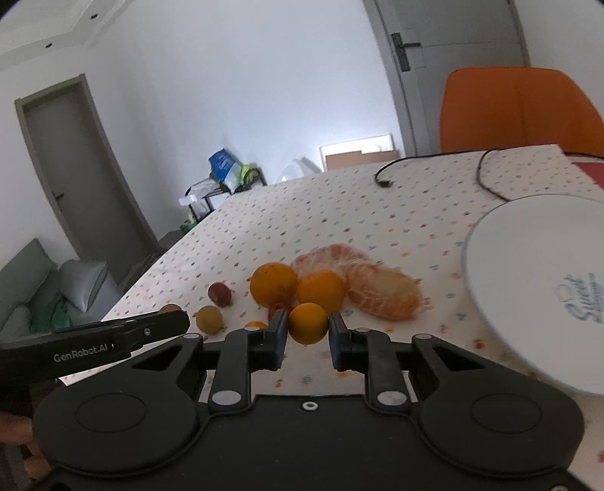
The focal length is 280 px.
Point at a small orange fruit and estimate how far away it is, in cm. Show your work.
Location: (324, 289)
Edge pixels: (301, 281), (343, 298)
Apparent size = sqrt((343 - 301)^2 + (298 - 281)^2) = 45 px
Actual size: about 3.6 cm
Distance from the camera = focal length * actual size / apparent size = 280 * 3.6 / 45 = 22.4 cm
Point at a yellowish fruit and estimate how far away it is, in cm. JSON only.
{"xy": [208, 317], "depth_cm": 24.1}
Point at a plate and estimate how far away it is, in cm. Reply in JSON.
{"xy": [533, 256], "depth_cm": 18.0}
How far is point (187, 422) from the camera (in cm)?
4.5
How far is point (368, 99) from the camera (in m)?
1.436
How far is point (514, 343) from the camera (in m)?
0.110
